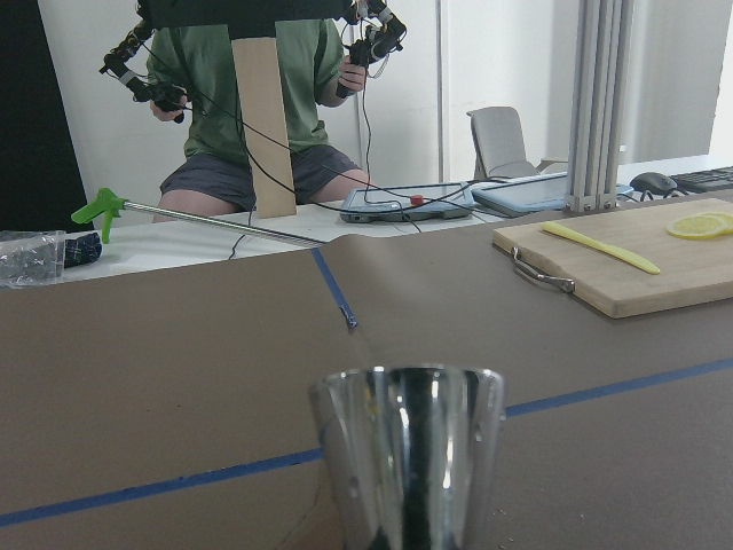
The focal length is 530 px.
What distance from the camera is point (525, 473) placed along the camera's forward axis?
0.293 m

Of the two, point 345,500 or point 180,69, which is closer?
point 345,500

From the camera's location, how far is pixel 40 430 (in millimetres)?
364

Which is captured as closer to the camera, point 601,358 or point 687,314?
point 601,358

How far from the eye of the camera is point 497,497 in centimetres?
27.9

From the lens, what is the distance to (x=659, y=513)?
26.1 cm

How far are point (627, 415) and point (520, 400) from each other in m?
0.065

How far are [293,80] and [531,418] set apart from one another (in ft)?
4.686

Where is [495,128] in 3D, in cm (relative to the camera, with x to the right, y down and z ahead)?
(53.3, -62.1, 221.6)

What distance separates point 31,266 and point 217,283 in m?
0.471

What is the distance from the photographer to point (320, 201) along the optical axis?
152.9 centimetres

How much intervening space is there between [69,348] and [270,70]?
0.870 m

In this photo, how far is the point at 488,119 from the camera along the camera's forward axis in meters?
2.178

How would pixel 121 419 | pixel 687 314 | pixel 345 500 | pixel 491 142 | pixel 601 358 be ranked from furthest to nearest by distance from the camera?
pixel 491 142, pixel 687 314, pixel 601 358, pixel 121 419, pixel 345 500

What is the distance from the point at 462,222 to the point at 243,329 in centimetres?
73.2

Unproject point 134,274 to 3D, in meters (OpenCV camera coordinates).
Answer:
(-0.283, -0.004, 0.649)

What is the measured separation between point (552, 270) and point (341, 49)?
1278 mm

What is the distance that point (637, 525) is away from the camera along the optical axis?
0.255m

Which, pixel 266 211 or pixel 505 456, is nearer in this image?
pixel 505 456

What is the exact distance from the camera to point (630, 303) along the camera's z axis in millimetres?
450

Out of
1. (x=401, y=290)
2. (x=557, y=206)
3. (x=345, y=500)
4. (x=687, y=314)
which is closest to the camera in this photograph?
(x=345, y=500)

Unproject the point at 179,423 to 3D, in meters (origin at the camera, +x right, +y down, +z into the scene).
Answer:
(-0.127, 0.098, 0.361)

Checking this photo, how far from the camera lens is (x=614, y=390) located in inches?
14.16
